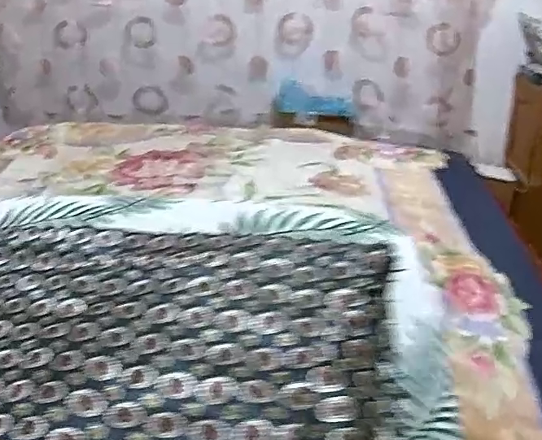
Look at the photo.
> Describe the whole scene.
A bed is covered with layered patterned fabrics, including a dark one with rows of pale ovals, a white one with green leaves and a cream one with pink and red flowers. Behind it hangs a pale patterned curtain, with something light blue on top of a brown object in front of it. Brown wooden furniture stands at the right edge of the view.
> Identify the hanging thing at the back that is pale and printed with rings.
It is a curtain.
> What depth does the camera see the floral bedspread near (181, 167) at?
The camera depth at the floral bedspread near (181, 167) is 1.36 metres.
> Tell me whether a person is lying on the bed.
No, nobody is lying on the bed.
